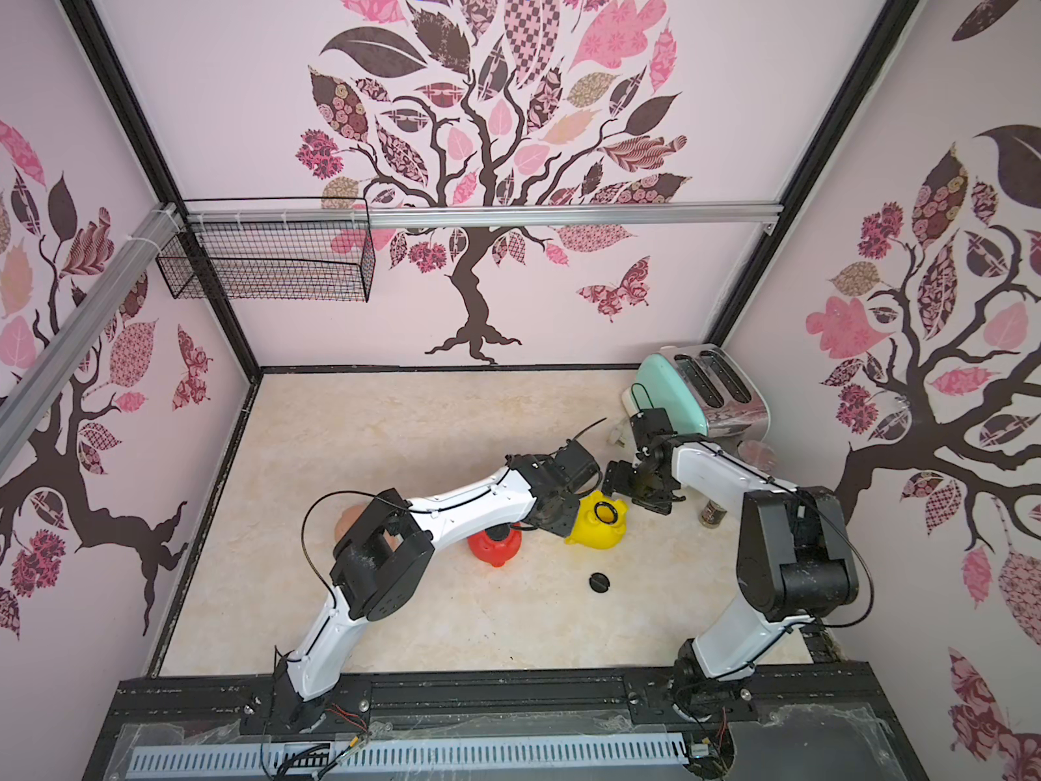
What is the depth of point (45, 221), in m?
0.646
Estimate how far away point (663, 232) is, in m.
1.005
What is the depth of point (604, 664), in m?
0.798
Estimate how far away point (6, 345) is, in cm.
58.8
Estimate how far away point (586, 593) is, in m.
0.869
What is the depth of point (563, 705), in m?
0.764
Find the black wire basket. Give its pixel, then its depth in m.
(224, 250), 0.967 m
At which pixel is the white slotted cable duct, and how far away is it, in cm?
(334, 756), 70.3 cm
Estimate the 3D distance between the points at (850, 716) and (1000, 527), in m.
0.369
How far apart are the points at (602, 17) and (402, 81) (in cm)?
32.5
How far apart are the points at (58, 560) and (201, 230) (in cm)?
63.0
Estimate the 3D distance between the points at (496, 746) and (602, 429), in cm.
66.8
